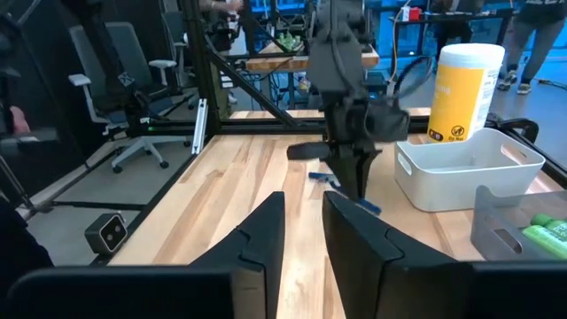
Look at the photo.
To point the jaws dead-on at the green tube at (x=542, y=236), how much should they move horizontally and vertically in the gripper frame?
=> 12.8 inches to the right and 6.6 inches down
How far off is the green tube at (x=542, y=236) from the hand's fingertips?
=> 16.7 inches
